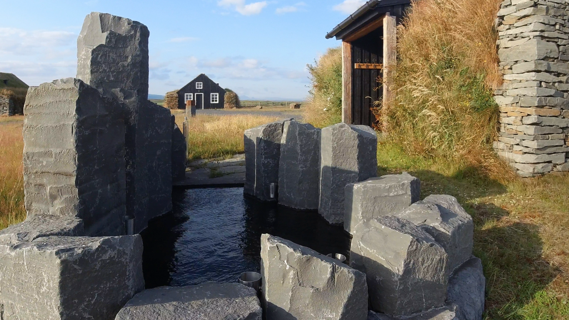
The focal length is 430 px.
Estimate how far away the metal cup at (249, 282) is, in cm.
315.2
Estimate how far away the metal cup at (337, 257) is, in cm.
343.0
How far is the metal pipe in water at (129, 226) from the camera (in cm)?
418.0
